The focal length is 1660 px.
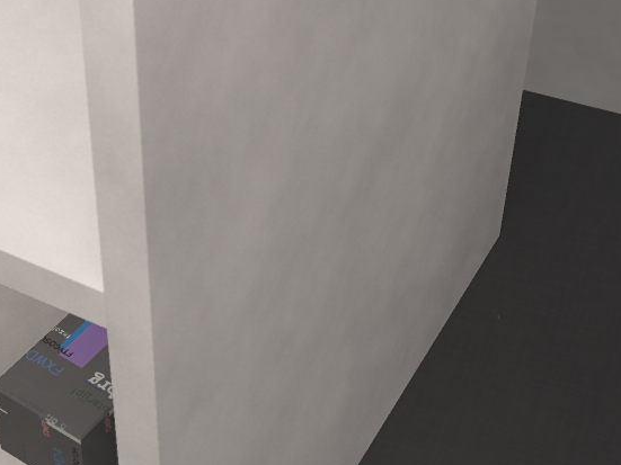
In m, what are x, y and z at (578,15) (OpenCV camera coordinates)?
(0.326, -0.264, 2.016)

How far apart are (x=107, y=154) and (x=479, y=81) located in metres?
0.265

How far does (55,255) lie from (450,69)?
19.9 centimetres

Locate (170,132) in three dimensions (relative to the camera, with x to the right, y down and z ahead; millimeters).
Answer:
(-31, -22, 369)

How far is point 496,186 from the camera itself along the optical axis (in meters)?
0.693

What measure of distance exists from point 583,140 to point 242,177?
0.390 metres

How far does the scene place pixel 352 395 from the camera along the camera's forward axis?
59.7 centimetres

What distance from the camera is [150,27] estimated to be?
1.119ft

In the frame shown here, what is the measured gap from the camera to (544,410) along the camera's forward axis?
2.180 ft

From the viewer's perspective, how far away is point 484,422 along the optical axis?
25.94 inches

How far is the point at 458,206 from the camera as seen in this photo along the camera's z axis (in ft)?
2.109

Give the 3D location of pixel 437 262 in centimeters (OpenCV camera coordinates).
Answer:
(5.0, 1.2, 64.5)

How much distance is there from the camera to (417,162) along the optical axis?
22.30 inches

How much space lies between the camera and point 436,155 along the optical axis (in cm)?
58.6

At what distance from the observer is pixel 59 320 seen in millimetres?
673
